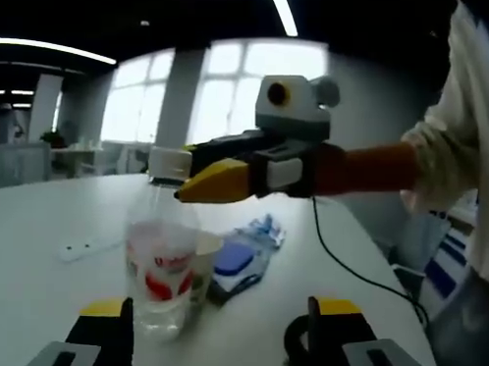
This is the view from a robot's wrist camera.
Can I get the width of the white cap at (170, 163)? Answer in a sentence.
A grasp on the white cap at (170, 163) requires a jaw opening of about 2.0 centimeters.

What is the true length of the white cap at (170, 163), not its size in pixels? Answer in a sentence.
Judging from the image, the white cap at (170, 163) is about 3.0 centimeters long.

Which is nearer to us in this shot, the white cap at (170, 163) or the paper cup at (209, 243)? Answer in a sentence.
Of the white cap at (170, 163) and the paper cup at (209, 243), the shallower in depth is the white cap.

